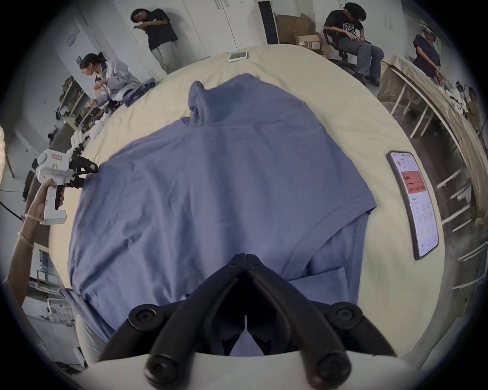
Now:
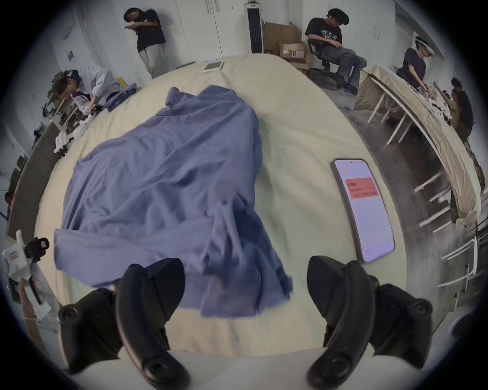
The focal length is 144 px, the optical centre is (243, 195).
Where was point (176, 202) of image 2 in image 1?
[230, 197]
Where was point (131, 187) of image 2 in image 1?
[163, 180]
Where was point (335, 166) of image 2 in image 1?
[391, 159]
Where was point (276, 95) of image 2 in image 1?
[318, 84]
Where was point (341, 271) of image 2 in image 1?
on the gripper
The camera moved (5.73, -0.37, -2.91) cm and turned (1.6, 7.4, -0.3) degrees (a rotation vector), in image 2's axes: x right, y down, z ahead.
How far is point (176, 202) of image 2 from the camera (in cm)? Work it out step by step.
Match in image 1: (230, 197)
Lens distortion: too large to triangulate
Depth: about 18.7 cm
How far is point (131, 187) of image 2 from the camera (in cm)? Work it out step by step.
Match in image 1: (163, 180)
Lens distortion: too large to triangulate
Depth: about 21.1 cm
